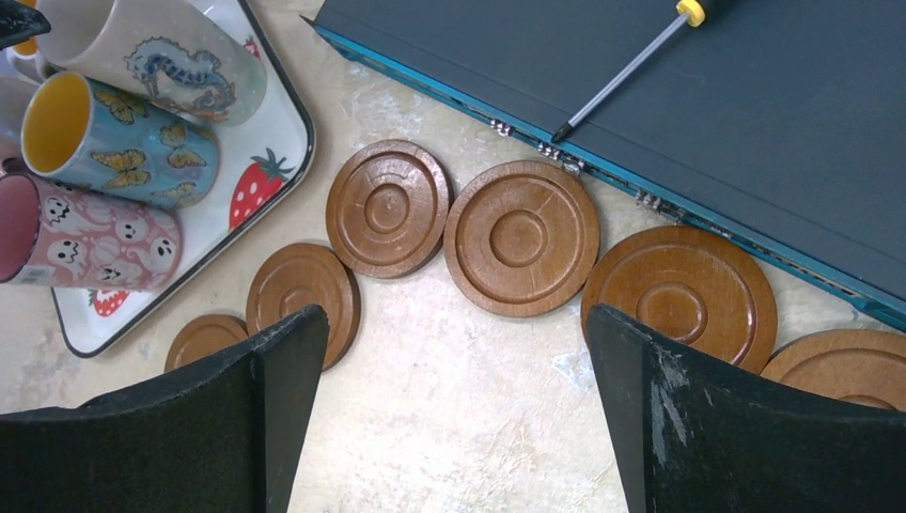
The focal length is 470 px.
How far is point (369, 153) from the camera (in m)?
0.372
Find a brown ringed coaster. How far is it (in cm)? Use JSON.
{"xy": [524, 227], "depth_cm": 32.4}
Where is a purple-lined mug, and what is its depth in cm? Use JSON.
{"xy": [86, 239], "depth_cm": 36.4}
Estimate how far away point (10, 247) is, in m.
0.344
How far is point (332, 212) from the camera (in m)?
0.377
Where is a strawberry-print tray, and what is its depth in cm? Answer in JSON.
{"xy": [268, 144], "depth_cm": 42.1}
